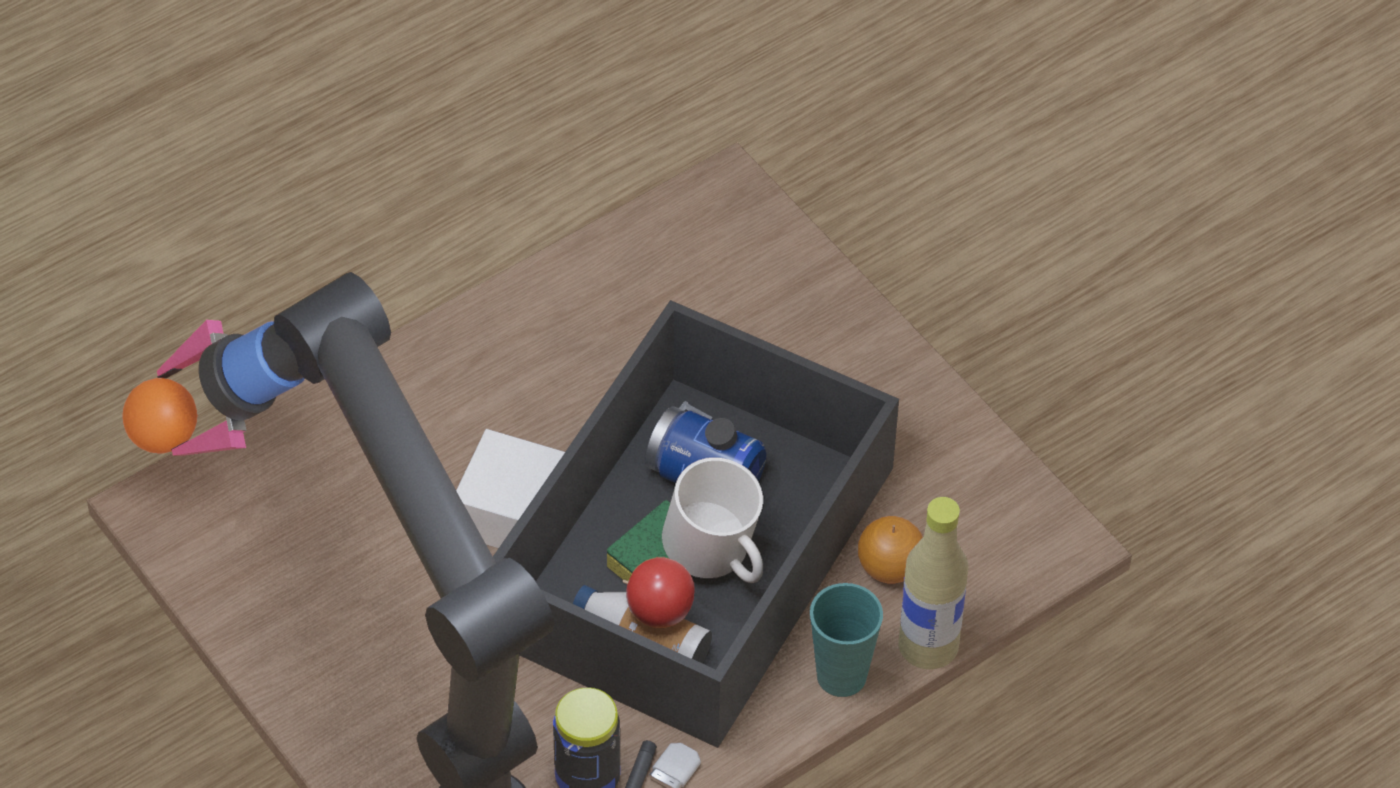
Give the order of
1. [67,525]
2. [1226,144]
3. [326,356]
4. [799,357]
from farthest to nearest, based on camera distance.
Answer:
1. [1226,144]
2. [67,525]
3. [799,357]
4. [326,356]

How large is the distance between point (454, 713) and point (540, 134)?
1.930m

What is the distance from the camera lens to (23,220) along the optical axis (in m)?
5.167

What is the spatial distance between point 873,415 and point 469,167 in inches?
59.05

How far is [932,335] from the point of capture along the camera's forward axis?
5.070 m

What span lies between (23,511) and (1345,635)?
1676 mm

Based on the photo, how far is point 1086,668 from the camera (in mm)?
4762

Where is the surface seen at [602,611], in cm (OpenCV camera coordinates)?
(-9.5, 21.3, 376.0)

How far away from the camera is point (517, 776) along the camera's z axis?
12.140 feet

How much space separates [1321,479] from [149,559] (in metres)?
1.738

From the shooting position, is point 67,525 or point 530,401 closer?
point 530,401

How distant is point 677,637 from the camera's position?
3735mm

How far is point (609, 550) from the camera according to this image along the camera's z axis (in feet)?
12.527

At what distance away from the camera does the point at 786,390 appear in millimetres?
3897

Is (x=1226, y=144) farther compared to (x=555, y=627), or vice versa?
(x=1226, y=144)

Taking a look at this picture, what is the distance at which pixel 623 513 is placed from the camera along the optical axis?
152.85 inches

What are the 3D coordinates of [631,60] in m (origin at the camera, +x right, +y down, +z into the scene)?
(-0.095, -0.465, 5.352)
